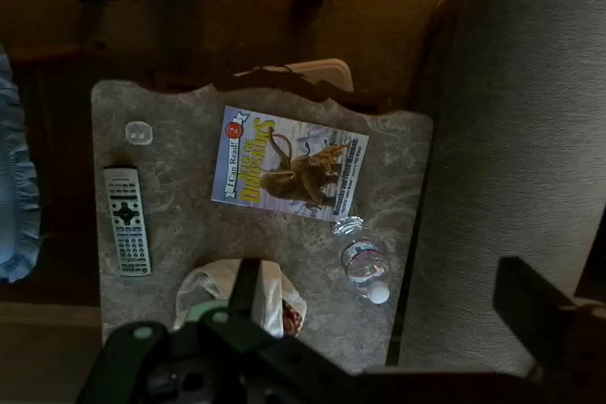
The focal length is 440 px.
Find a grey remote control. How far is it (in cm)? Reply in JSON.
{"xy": [127, 225], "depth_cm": 69.8}
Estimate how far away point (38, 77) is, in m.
1.024
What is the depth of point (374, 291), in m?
0.787
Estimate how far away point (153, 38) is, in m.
1.235
